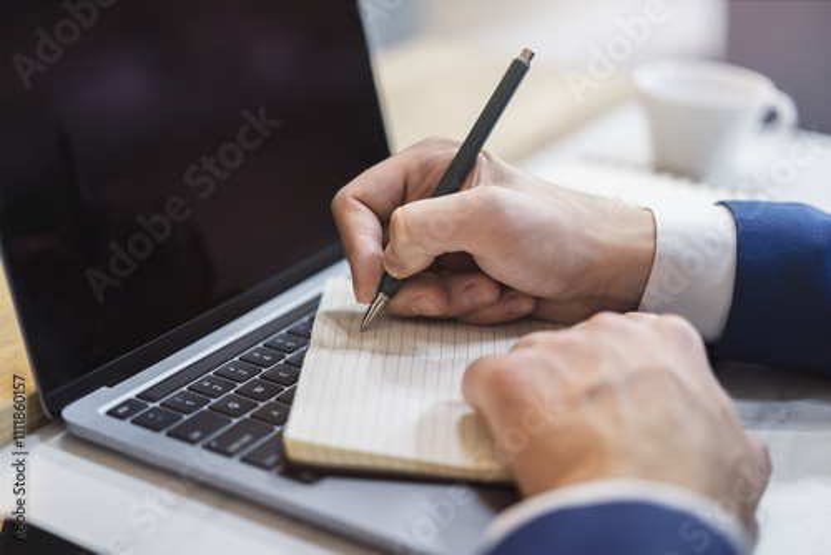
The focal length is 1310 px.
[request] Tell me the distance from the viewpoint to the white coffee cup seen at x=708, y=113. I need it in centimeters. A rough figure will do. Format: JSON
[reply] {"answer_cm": 86}
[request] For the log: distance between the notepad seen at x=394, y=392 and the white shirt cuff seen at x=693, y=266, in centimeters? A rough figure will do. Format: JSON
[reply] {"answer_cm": 17}
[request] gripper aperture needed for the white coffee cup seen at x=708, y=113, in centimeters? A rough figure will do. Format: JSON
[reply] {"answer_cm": 10}
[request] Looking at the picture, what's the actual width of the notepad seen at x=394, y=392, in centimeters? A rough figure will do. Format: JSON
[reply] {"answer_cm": 8}
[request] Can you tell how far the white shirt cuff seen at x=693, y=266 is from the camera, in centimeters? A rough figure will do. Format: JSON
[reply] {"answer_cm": 64}
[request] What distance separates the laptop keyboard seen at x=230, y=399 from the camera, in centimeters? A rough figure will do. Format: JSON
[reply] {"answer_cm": 58}
